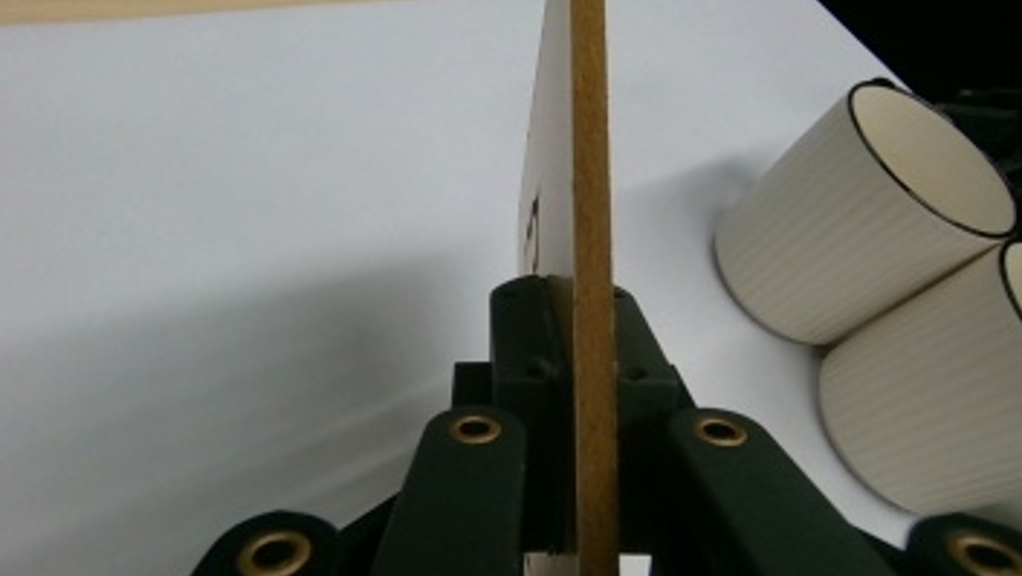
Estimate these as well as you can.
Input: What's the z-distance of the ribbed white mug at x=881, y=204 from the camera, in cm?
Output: Maybe 24.1 cm.
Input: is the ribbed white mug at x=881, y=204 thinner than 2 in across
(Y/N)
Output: N
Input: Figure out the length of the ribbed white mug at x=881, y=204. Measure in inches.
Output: It measures roughly 4.9 in.
